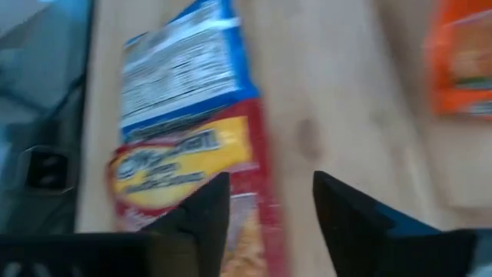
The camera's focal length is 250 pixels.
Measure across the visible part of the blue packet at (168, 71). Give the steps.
Real span ≈ 12.0 cm
Edges: (121, 90), (242, 43)
Span in pixels = √((242 − 121)² + (90 − 43)²) = 130 px
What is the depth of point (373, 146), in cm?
16.3
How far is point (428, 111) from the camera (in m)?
0.155
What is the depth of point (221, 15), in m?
0.208
